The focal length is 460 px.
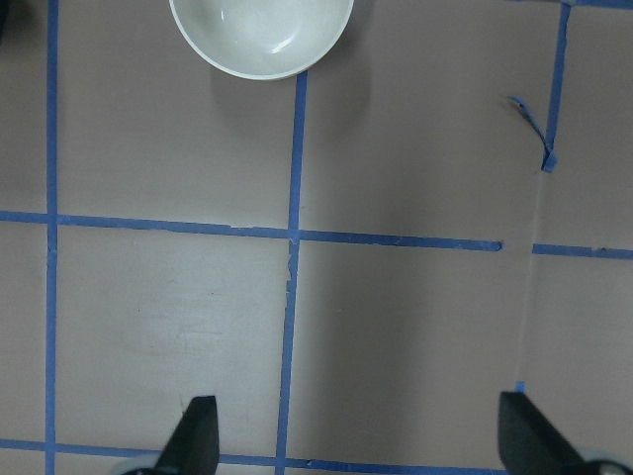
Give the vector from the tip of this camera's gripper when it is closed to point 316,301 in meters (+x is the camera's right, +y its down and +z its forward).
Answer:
(-0.015, 0.005, 0.299)

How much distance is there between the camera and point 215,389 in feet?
1.539

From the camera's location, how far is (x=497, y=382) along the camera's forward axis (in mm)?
469

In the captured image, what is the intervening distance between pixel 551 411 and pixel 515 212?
21.1 centimetres

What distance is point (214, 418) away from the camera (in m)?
0.142

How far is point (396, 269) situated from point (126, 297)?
27.1 centimetres

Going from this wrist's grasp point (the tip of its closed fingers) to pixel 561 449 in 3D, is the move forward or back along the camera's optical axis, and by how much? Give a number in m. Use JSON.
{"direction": "back", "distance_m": 0.049}

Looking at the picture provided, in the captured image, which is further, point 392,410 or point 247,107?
point 392,410

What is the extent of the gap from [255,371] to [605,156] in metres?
0.405

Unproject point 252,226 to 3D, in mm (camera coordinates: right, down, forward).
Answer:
(-65, -13, 452)

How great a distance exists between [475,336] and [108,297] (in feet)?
1.215

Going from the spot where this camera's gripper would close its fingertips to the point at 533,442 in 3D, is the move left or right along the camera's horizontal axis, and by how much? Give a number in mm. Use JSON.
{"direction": "right", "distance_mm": 44}

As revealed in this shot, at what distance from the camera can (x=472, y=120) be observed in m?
0.440

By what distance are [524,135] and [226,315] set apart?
0.340 metres

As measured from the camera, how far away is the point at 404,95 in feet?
1.436

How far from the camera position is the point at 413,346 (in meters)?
0.464

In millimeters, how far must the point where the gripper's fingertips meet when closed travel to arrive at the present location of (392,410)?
339

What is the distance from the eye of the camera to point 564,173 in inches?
17.52

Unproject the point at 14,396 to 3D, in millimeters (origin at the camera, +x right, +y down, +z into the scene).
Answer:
(-313, 161, 469)

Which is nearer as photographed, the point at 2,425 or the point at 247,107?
the point at 247,107

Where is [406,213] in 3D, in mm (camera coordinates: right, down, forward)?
(85, -26, 449)

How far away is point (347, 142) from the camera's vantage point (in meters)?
0.443

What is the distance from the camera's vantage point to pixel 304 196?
0.448 meters

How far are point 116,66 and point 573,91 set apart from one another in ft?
1.430
